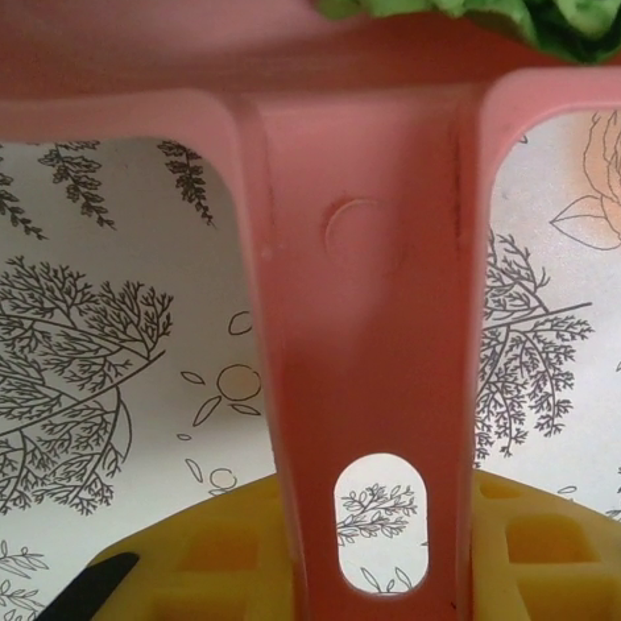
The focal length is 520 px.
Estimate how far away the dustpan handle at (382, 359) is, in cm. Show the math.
Real size ≈ 2.4 cm
Edges: (265, 368), (477, 352)
Apparent size = sqrt((477 - 265)^2 + (368 - 352)^2) = 213 px
Distance from the camera = focal length * real size / apparent size = 520 * 2.4 / 213 = 5.9 cm
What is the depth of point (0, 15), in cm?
7.4
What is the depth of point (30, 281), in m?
0.095
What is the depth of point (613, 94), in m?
0.049
